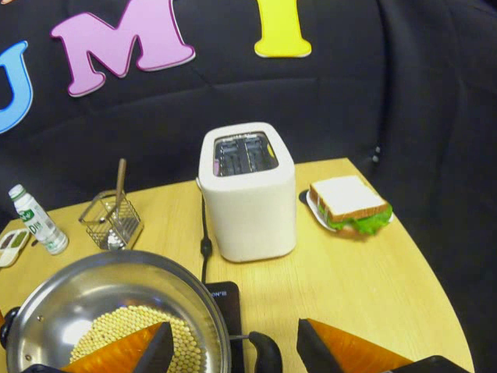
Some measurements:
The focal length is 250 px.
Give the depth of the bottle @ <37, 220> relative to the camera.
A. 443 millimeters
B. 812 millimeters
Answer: A
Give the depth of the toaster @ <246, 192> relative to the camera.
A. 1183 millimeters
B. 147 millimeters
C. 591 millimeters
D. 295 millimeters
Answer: D
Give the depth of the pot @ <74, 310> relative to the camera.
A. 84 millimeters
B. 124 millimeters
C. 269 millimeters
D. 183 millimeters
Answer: C
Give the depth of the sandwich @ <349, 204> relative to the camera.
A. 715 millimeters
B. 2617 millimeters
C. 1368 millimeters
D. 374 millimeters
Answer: D
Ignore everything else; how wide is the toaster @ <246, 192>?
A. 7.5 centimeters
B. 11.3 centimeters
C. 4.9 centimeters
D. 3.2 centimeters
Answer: B
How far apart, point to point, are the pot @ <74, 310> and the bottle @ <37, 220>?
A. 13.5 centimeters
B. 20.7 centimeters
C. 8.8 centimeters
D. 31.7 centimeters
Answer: D
